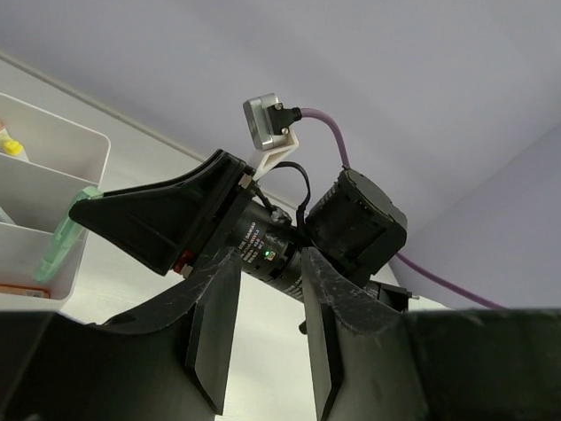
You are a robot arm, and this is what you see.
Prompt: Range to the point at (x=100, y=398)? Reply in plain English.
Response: The distance between the lens and the point at (x=100, y=398) is 4.5 centimetres.

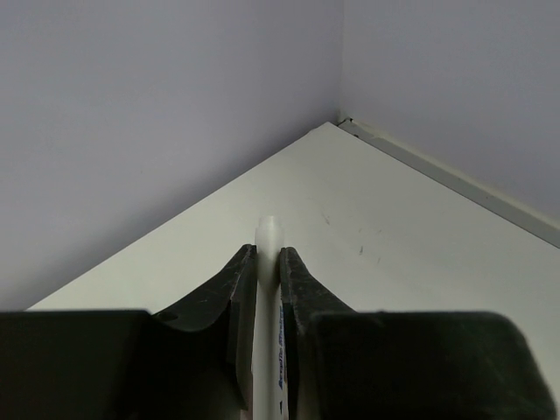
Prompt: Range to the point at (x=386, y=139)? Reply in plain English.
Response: The distance between the lens and the point at (x=386, y=139) is 48.6 centimetres.

